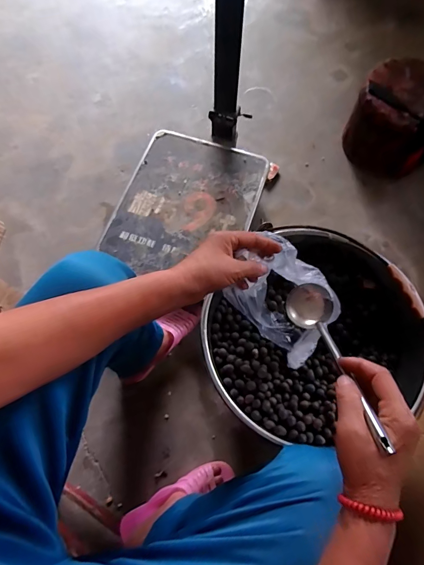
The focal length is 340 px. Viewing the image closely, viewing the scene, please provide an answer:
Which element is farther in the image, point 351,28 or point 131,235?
point 351,28

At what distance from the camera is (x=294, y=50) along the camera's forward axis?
120.1 cm

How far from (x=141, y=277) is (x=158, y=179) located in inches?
22.08

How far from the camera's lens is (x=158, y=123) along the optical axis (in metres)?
1.068

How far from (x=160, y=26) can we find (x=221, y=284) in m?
1.287

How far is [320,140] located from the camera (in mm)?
1023

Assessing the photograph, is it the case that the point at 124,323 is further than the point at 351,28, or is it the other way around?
the point at 351,28

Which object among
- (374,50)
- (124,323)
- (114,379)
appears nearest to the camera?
(124,323)

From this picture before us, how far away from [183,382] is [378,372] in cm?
52.6

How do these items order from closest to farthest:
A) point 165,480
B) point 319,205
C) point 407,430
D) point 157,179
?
point 407,430
point 165,480
point 157,179
point 319,205

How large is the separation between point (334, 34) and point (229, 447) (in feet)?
4.392

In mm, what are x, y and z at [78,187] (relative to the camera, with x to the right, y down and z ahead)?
(-364, -256, 957)

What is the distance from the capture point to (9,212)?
0.923 m

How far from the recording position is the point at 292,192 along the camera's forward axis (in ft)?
3.131

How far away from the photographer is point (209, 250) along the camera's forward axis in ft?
1.266

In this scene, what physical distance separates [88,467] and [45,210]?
2.117ft

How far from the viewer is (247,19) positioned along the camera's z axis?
1.239 m

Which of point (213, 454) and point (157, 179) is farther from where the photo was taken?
point (157, 179)

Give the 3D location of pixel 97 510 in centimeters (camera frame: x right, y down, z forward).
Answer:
(-21.1, 42.0, 62.4)

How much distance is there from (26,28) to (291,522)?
155.5cm

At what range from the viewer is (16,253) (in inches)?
34.09

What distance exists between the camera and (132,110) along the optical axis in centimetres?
107.3

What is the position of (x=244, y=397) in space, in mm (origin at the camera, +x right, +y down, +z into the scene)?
(47, 167, 488)
